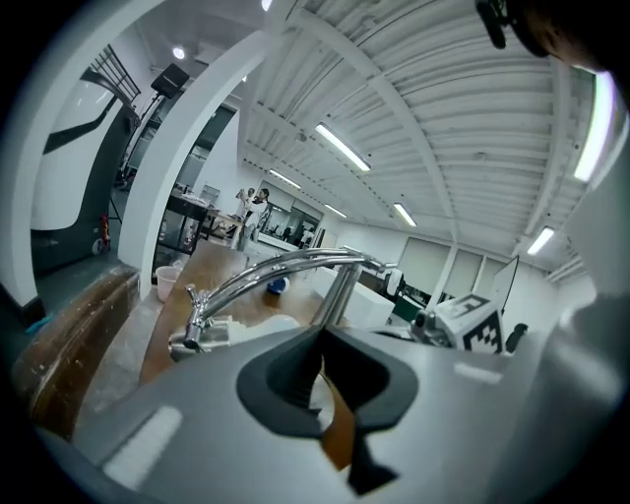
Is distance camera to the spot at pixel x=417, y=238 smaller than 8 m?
yes
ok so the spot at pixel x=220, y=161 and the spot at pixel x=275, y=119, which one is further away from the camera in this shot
the spot at pixel x=220, y=161
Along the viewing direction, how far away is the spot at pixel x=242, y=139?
Looks like 2.94 m.
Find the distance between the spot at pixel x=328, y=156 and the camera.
Close to 2.84 m.
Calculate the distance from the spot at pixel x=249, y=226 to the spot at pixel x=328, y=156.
Best guess: 2.21 m.
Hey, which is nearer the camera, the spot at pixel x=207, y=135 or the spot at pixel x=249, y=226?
The spot at pixel x=249, y=226 is closer to the camera.
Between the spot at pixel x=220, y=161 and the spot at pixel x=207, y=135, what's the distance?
About 1.35 m.
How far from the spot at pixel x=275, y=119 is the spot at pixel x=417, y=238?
It comes to 5.11 m.
